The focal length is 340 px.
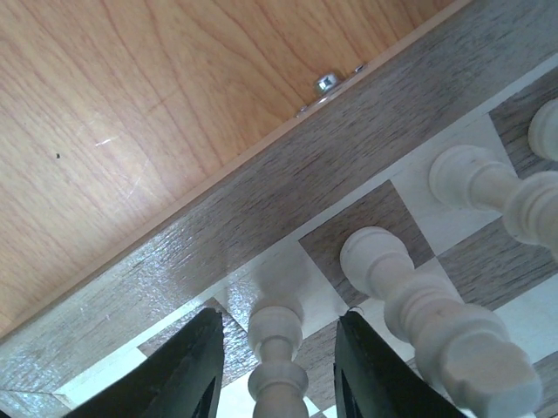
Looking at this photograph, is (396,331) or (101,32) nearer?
(396,331)

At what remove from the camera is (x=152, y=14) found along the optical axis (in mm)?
99

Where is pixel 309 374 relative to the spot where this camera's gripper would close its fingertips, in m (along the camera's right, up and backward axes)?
(0.009, -0.022, -0.019)

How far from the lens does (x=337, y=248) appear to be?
3.93 inches

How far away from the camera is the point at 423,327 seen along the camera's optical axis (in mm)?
63

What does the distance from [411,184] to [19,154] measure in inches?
4.78

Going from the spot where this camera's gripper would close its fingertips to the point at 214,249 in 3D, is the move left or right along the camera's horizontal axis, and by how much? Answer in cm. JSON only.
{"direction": "left", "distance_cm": 2.0}

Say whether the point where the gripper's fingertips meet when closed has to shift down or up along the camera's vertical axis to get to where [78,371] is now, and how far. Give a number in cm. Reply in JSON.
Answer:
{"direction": "down", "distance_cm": 1.8}

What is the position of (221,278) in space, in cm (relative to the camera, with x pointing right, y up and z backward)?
(-1.7, -2.1, -10.1)

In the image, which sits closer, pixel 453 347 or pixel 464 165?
pixel 453 347

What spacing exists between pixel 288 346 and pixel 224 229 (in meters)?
0.04

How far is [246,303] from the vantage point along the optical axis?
0.341 ft

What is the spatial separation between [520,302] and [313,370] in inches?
2.80

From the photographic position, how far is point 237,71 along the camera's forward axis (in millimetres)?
105

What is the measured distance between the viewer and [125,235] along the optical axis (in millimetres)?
120

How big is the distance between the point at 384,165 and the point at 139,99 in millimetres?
77

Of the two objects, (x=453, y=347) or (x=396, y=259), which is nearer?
(x=453, y=347)

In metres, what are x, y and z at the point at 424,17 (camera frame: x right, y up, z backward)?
(0.044, 0.059, -0.104)

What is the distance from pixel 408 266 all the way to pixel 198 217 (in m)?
0.06

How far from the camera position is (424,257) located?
103 mm

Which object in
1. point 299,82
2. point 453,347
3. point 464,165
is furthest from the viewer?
point 299,82

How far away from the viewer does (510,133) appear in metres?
0.09

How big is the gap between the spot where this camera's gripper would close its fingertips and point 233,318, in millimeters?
18

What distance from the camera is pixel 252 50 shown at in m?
0.10

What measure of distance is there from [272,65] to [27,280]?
115mm

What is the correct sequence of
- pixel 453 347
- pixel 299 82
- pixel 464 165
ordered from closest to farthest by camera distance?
pixel 453 347 → pixel 464 165 → pixel 299 82

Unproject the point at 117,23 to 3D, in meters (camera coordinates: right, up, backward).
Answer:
(-0.047, 0.054, -0.099)
